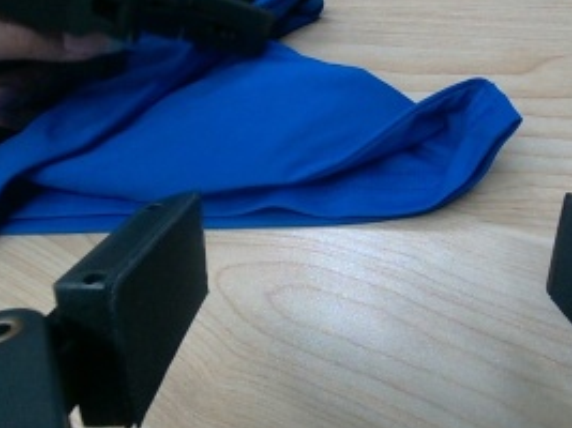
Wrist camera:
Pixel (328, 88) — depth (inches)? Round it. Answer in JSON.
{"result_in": 7}

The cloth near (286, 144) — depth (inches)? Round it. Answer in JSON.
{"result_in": 7}

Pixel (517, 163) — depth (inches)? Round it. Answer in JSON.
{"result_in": 6}

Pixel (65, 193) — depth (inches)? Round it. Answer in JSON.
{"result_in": 8}

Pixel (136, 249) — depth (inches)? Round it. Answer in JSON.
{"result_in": 3}

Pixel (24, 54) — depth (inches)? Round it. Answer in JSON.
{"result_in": 8}

